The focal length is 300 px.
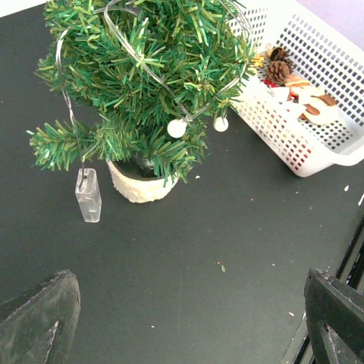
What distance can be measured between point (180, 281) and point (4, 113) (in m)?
0.35

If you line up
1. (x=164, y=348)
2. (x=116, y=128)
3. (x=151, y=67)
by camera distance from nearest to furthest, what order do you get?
(x=151, y=67) → (x=116, y=128) → (x=164, y=348)

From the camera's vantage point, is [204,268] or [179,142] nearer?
[179,142]

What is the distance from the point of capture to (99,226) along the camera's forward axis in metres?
0.38

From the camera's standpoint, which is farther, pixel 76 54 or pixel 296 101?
pixel 296 101

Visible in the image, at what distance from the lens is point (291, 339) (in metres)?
0.35

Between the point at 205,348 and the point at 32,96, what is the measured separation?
0.44m

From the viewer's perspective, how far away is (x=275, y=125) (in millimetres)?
449

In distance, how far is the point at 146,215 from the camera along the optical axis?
0.40 meters

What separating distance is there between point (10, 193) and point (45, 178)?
0.05 metres

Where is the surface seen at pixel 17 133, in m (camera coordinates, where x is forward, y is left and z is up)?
(0.433, 0.237, 0.070)

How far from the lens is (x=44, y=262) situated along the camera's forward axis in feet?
1.15

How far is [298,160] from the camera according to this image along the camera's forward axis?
444mm

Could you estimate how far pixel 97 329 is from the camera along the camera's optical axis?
1.057ft

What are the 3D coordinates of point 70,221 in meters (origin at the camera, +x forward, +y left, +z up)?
(0.379, 0.140, -0.050)

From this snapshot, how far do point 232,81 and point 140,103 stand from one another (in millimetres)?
72

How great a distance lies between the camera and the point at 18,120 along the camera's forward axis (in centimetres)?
44.4

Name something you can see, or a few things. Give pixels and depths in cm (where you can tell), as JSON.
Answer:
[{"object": "clear box", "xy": [88, 196]}, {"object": "white basket", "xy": [297, 144], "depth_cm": 42.4}]
